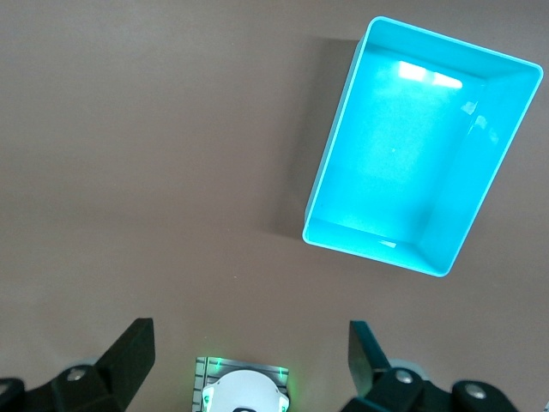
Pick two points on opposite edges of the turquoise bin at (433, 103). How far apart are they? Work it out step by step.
True size ≈ 32.1 cm
Edges: (386, 262), (456, 39)
Size in the image = √((456 - 386)² + (262 - 39)²) = 234 px
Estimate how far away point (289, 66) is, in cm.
52.4
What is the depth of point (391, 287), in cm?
63.7
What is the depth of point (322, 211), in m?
0.594
